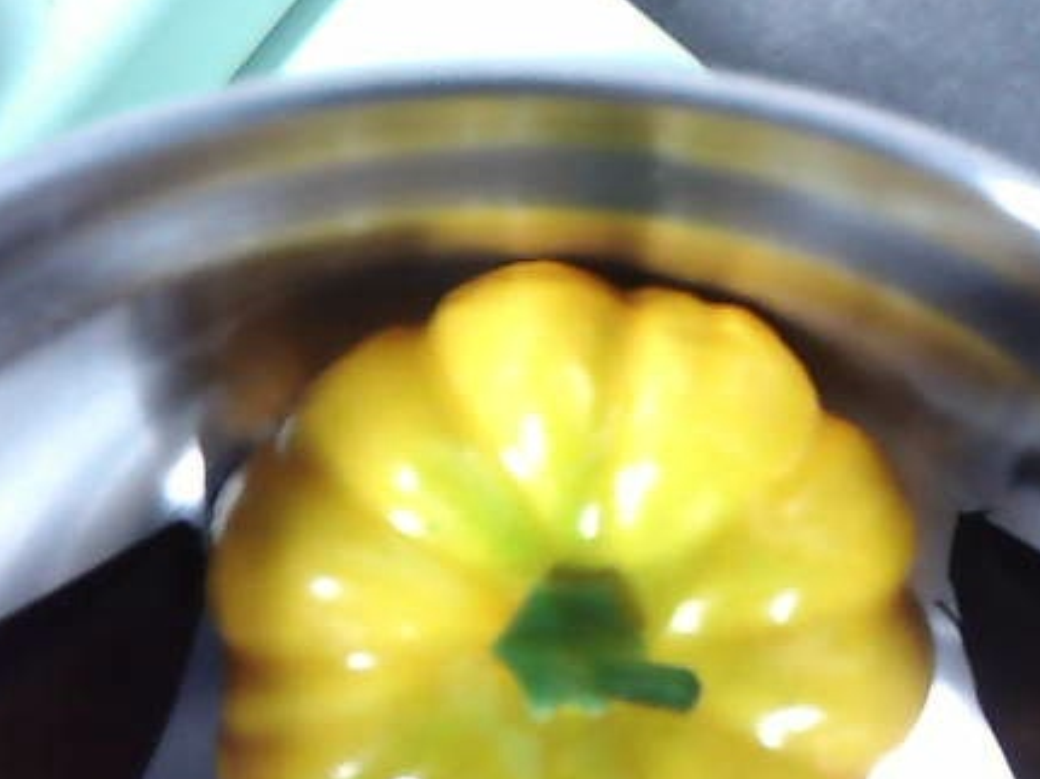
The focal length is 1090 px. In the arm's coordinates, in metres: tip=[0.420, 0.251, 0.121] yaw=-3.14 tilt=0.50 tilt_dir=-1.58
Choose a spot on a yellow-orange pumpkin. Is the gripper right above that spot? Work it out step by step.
Yellow-orange pumpkin: at (569, 564)
Spot straight below the gripper: (584, 555)
Offset right in the picture ~ -0.002 m
Offset up in the picture ~ 0.002 m
Picture right, in the arm's axes = (cos(yaw), sin(yaw)) = (cos(-3.14), sin(-3.14)) = (-1.000, -0.002)
Picture up, in the arm's axes = (-sin(yaw), cos(yaw)) = (0.002, -1.000)
Move = offset right * picture right + offset up * picture up = -0.002 * (-1.000, -0.002) + 0.002 * (0.002, -1.000) = (0.002, -0.002) m
New position = tip + move = (0.420, 0.251) + (0.002, -0.002) = (0.422, 0.249) m
Length of the move = sqrt(0.002**2 + (-0.002)**2) = 0.003 m
Lined up (within 0.02 m)? 0.003 < 0.02, so yes
